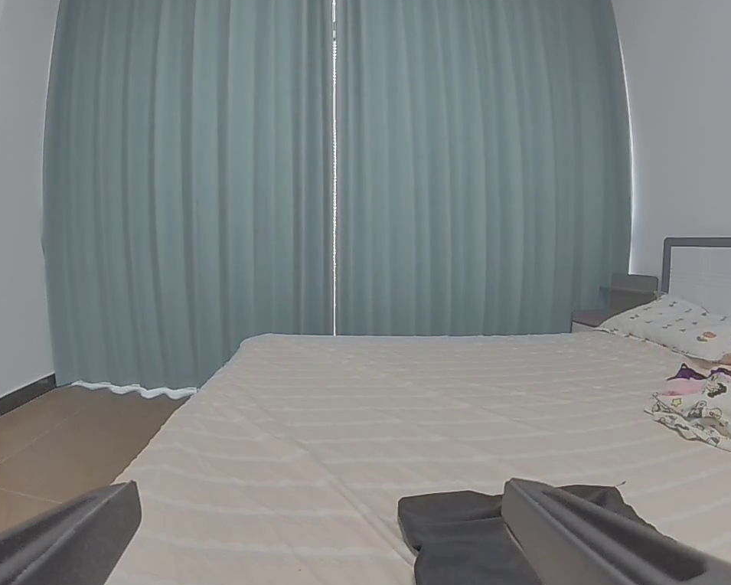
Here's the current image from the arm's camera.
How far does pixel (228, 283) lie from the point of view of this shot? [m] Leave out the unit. 1.945
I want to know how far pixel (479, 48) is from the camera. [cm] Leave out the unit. 190.1
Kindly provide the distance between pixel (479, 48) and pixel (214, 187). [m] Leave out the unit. 1.579
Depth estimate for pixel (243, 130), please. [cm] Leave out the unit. 185.1
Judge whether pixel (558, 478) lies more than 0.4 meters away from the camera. yes
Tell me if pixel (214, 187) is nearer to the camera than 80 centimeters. no
